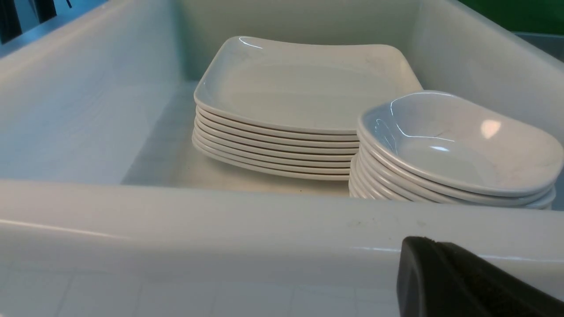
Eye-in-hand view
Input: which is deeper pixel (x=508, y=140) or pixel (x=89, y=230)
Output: Pixel (x=508, y=140).
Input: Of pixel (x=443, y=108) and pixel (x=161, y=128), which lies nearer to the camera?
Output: Pixel (x=443, y=108).
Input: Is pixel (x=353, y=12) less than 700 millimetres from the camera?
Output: Yes.
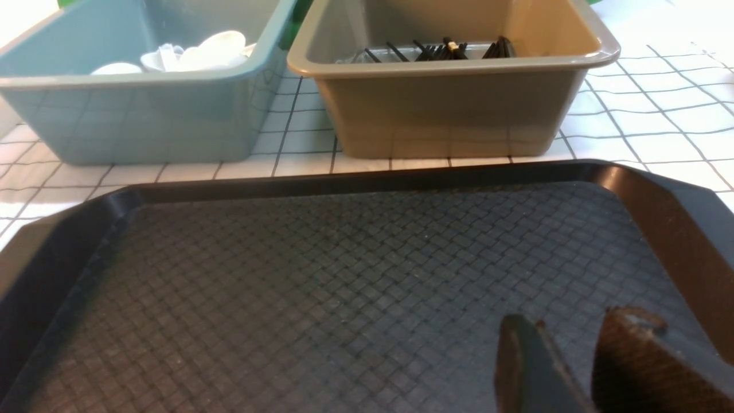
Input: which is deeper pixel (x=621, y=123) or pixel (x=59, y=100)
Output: Pixel (x=621, y=123).
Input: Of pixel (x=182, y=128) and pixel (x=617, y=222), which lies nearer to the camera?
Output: Pixel (x=617, y=222).
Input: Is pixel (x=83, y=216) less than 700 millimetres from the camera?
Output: Yes.
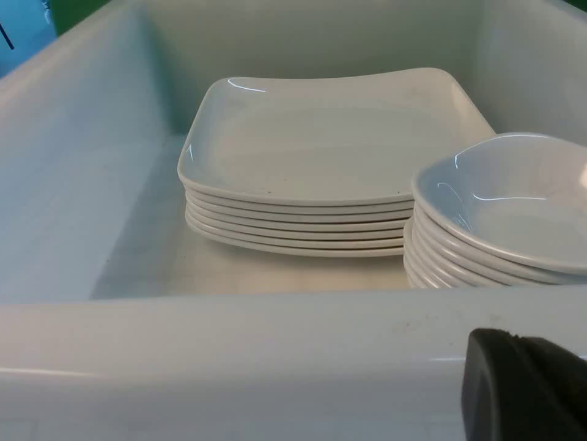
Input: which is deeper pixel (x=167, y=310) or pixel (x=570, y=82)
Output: Pixel (x=570, y=82).
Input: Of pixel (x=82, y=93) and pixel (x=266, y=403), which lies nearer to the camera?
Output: Pixel (x=266, y=403).
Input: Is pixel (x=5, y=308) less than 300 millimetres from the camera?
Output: Yes.
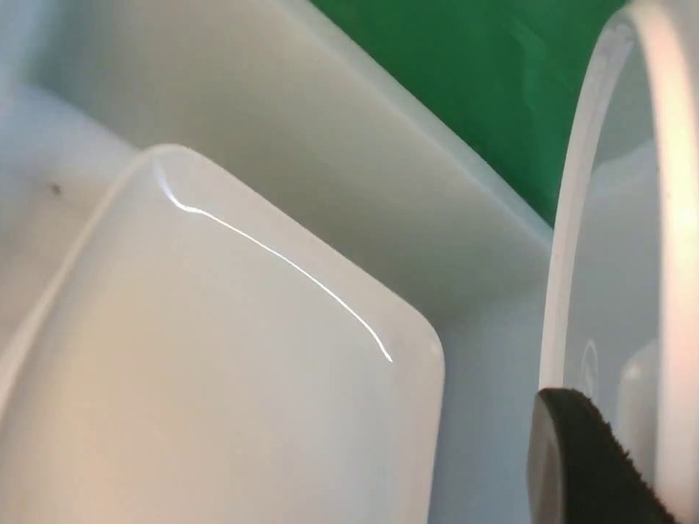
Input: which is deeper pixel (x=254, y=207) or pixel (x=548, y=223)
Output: Pixel (x=548, y=223).
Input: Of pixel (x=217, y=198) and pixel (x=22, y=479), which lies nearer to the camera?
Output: Pixel (x=22, y=479).
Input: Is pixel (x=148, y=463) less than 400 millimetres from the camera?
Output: Yes.
